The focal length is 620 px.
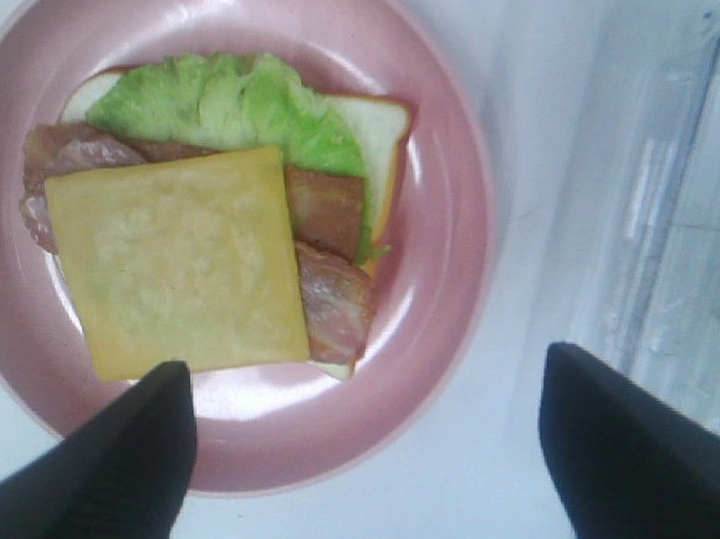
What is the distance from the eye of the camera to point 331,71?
239mm

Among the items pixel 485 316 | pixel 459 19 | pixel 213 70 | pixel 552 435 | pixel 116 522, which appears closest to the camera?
pixel 116 522

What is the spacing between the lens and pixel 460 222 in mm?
238

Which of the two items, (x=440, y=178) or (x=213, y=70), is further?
(x=440, y=178)

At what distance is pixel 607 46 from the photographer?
237 millimetres

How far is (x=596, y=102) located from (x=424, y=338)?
114mm

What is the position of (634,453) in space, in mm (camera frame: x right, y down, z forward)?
(38, 26, 89)

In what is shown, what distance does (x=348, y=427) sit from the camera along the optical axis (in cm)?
25.5

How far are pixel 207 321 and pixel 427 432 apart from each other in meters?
0.11

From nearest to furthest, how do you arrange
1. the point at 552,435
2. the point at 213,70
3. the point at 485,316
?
the point at 552,435
the point at 213,70
the point at 485,316

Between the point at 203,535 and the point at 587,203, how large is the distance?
22.4cm

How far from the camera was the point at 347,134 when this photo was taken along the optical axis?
0.708 ft

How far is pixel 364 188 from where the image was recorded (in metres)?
0.22

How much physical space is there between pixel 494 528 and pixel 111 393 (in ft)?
0.58

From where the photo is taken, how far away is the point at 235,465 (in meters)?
0.26

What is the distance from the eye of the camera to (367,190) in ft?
0.73

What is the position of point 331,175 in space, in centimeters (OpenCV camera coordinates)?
(-1.0, -3.3, 21.8)

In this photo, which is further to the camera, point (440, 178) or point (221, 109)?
point (440, 178)

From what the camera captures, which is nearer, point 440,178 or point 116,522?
point 116,522

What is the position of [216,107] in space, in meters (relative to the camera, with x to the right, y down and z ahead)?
(-0.051, -0.058, 0.218)

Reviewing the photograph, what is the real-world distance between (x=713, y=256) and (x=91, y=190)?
0.24m

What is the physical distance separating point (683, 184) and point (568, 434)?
180 millimetres

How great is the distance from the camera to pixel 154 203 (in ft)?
0.72
